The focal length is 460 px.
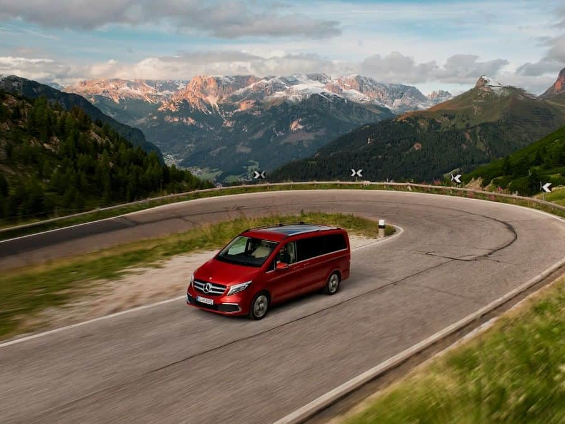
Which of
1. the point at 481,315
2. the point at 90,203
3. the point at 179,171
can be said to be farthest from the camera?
the point at 179,171

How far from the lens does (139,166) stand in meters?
62.4

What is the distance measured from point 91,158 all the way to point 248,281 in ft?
172

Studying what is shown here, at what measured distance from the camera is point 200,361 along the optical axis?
8.31 meters

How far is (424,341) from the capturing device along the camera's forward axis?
372 inches

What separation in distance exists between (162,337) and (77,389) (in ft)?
7.76

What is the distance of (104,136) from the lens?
7168cm

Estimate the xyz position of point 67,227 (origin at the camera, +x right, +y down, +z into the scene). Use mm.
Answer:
(-12967, 910, 27474)

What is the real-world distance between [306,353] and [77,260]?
40.4 feet

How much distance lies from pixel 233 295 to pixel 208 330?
0.90 metres

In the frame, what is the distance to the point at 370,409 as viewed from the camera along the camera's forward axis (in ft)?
21.0

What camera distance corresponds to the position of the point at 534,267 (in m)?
15.9

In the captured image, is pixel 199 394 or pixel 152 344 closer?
pixel 199 394

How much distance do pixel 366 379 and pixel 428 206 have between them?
27251 millimetres

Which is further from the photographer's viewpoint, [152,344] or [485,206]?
[485,206]

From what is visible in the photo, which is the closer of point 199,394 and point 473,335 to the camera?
point 199,394

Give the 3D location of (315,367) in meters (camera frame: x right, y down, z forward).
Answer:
(0.59, 2.76, 8.20)

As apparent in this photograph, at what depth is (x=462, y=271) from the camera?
50.6 ft

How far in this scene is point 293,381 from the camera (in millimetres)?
7645

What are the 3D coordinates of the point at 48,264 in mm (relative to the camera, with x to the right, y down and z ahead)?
(-8796, 1977, 17071)

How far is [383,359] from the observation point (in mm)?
8626

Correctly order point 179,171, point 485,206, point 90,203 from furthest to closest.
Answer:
1. point 179,171
2. point 90,203
3. point 485,206

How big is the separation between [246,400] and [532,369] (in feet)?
13.7
